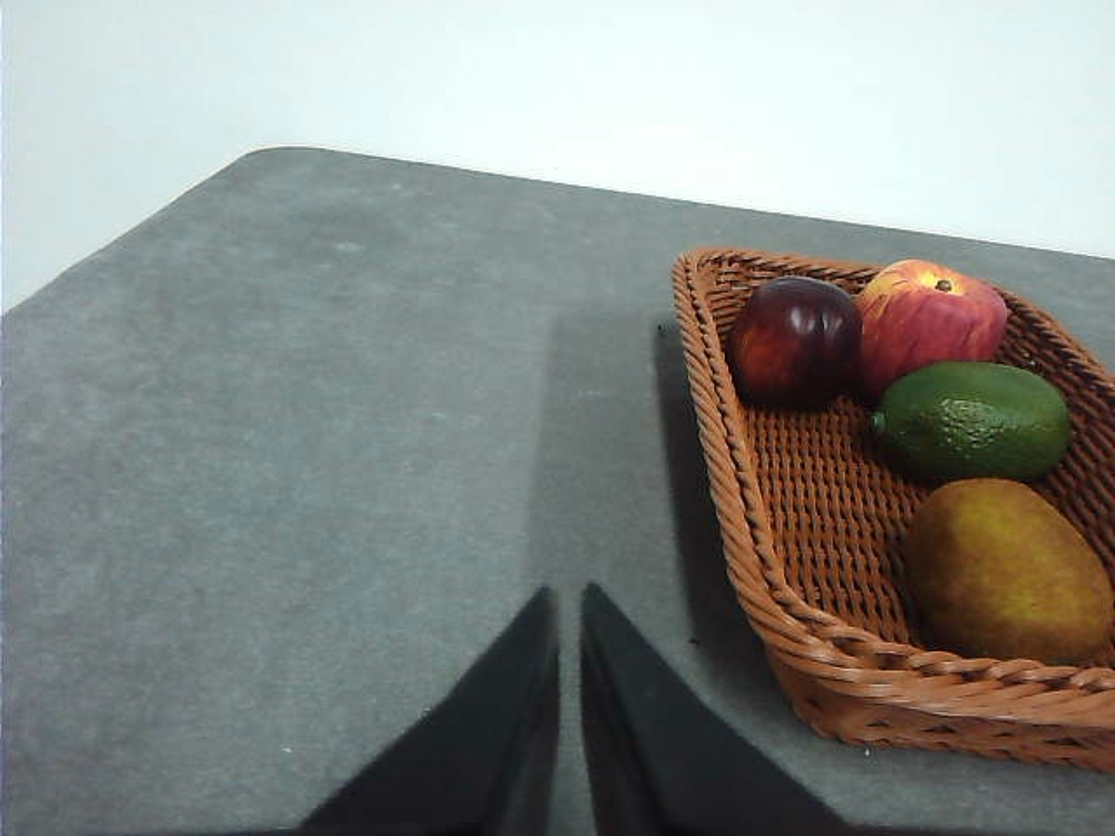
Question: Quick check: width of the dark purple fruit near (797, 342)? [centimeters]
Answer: 6.1

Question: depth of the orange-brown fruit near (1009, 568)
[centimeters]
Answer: 25.0

